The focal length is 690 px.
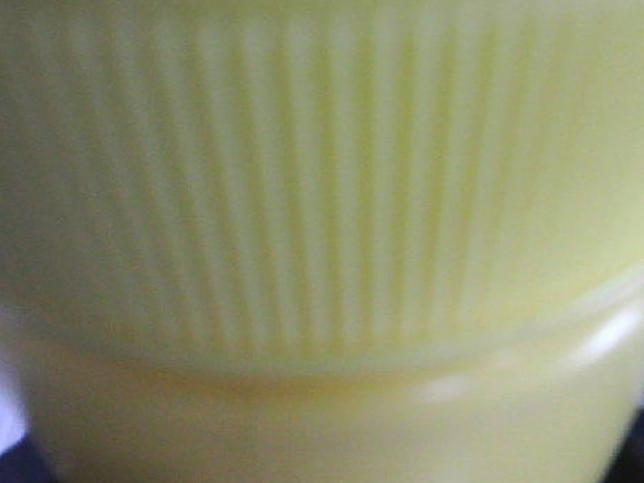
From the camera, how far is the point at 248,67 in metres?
0.085

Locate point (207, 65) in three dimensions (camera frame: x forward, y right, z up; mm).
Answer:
(85, -14, 22)

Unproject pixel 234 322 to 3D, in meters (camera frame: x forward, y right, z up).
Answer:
(0.088, -0.011, -0.010)

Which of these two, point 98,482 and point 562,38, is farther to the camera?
point 562,38

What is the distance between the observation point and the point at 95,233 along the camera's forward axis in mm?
88

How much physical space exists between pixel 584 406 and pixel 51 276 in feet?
0.228

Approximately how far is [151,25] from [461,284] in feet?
0.174

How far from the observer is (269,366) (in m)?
0.088

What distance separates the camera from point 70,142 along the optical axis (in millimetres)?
87

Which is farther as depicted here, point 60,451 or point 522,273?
point 522,273

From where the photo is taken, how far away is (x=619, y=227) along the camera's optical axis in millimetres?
127

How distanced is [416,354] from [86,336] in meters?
0.043

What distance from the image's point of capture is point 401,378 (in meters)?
0.085

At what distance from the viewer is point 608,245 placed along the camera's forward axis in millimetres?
124

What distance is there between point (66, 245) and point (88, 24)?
0.093 feet

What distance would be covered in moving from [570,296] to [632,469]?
0.046m

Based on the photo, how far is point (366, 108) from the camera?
0.086 metres

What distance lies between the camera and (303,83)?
0.085m

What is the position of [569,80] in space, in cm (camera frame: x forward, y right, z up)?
(10.2, 3.7, 2.4)

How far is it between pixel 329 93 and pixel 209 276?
0.027m
